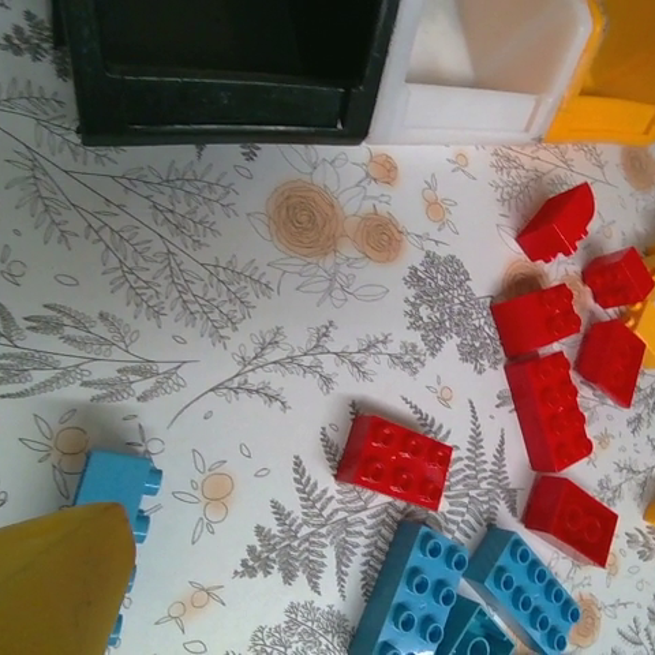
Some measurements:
**Does a 1 cm opening suffice to grasp the red lego @ (x=388, y=457) across its width?**
no

**How far does the red lego @ (x=388, y=457) extend at its longest? Tell me briefly.**
I'd say 5.0 cm.

